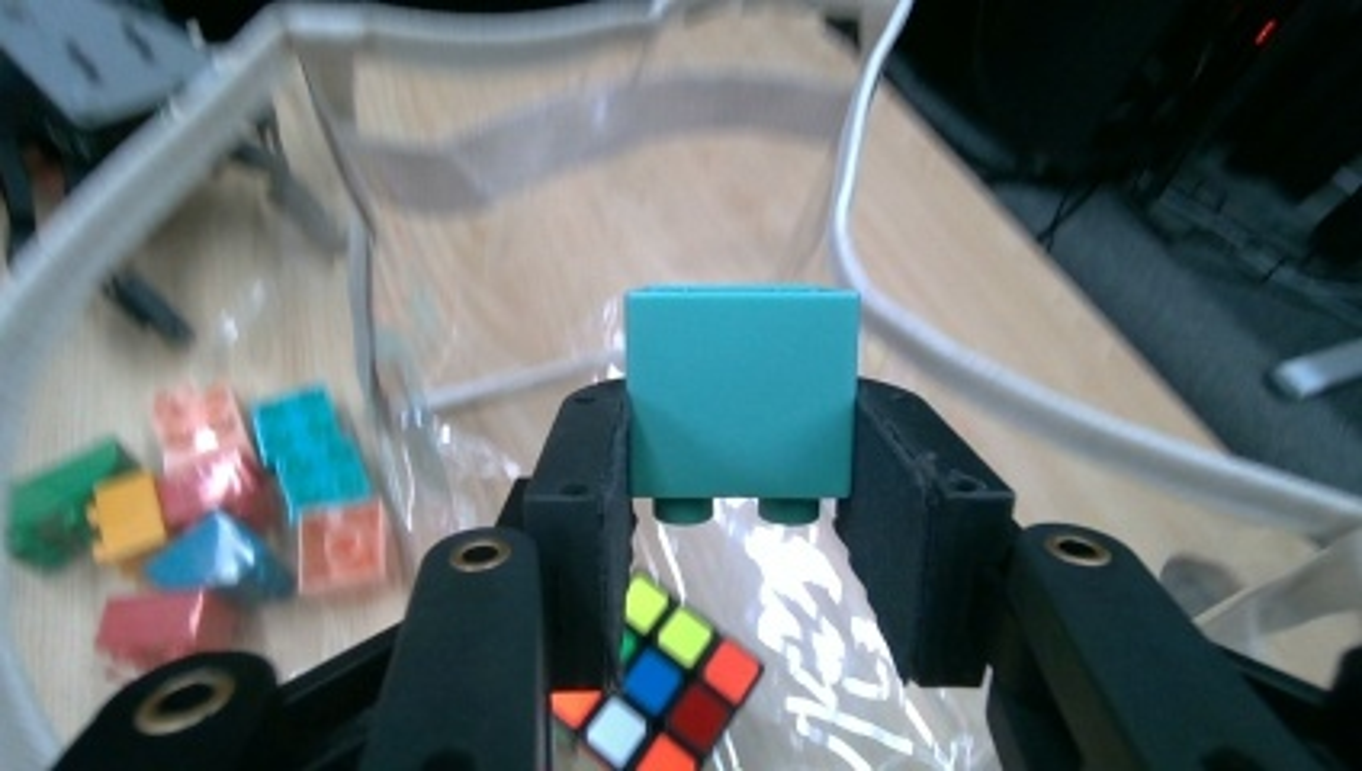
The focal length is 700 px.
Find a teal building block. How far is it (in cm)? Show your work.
Position in the image: (740, 354)
Edges: (631, 404), (852, 404)
Span in pixels = 852 - 631 = 221 px
Real span ≈ 2.9 cm
Depth = focal length × real span / span in pixels = 700 × 2.9 / 221 = 9.2 cm
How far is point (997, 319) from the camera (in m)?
0.42
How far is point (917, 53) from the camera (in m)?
1.58
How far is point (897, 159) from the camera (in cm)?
49.9
